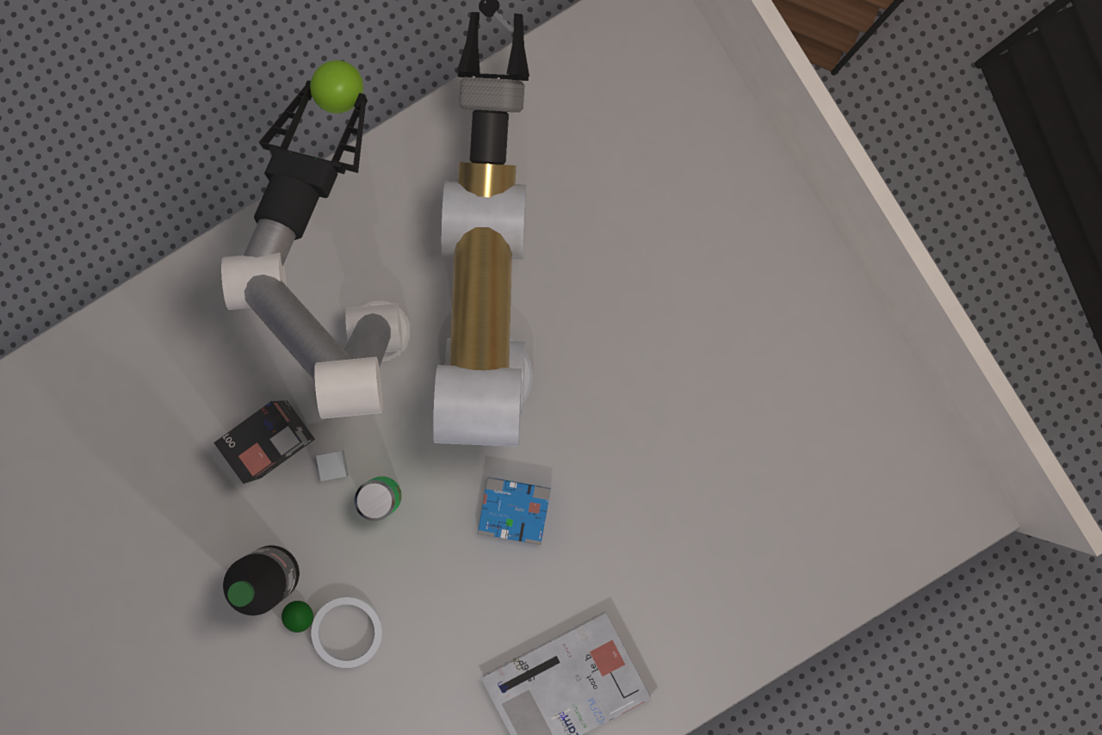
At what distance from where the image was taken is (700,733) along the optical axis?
3642 millimetres

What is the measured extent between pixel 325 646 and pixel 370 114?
1.039 metres

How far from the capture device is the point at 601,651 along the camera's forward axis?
116.35 inches

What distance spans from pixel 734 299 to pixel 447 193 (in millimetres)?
492

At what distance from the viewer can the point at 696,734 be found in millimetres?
3642

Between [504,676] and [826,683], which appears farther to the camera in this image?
[826,683]

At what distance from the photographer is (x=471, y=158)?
8.903 ft

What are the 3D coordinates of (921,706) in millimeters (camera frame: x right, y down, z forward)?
(612, 560, 3642)

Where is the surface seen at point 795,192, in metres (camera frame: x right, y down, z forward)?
(0.332, -0.238, 2.989)

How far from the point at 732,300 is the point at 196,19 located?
117.1cm

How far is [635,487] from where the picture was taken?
9.796 feet

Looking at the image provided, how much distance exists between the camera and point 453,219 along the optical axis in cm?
268.6

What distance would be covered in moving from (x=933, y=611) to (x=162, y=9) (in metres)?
1.620

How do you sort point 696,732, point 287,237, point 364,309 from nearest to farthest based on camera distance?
point 287,237
point 364,309
point 696,732

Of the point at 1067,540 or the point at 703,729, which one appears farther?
the point at 703,729

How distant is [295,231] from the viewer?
2.592 m

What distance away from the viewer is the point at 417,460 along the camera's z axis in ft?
9.797
